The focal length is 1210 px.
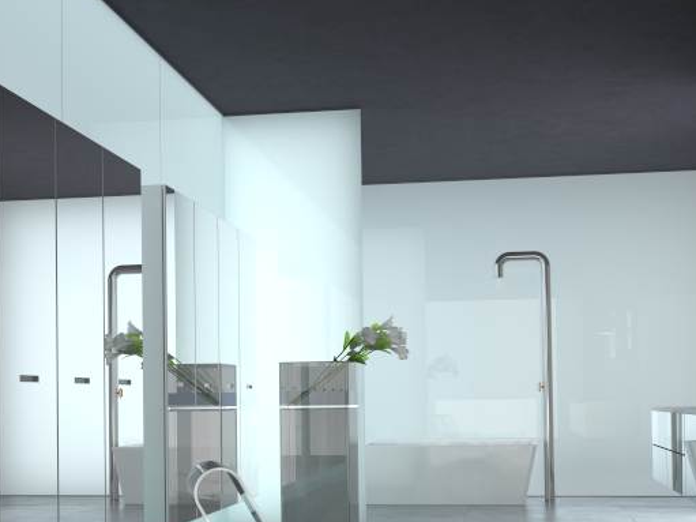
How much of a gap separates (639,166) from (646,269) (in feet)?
3.88

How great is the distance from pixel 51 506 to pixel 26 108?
1868 millimetres

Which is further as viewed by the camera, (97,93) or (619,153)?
(619,153)

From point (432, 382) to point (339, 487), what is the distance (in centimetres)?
474

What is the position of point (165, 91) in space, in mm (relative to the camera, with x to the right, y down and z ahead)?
(-1396, -1283, 9309)

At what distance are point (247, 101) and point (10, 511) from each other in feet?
19.9

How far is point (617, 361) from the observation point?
14.2 meters

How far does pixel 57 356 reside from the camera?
19.1ft

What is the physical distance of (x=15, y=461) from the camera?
526 centimetres

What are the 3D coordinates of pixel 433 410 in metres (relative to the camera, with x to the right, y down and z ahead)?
(1.03, 1.79, 14.40)

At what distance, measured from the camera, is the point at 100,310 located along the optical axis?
21.2 ft

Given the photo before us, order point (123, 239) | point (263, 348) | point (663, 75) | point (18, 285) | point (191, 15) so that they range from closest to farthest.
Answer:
1. point (18, 285)
2. point (123, 239)
3. point (191, 15)
4. point (663, 75)
5. point (263, 348)

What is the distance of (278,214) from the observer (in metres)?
11.0

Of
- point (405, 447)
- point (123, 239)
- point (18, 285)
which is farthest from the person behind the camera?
point (405, 447)

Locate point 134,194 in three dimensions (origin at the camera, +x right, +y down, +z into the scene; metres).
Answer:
(-1.26, -0.39, 7.13)

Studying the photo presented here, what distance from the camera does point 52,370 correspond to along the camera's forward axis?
5.74 metres

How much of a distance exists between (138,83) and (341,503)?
3739mm

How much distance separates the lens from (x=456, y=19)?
337 inches

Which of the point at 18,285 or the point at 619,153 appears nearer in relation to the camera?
the point at 18,285

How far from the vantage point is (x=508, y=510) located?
12437 mm

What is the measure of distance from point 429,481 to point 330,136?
4264 mm

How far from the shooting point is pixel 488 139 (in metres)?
12.5

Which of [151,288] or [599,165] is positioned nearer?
[151,288]
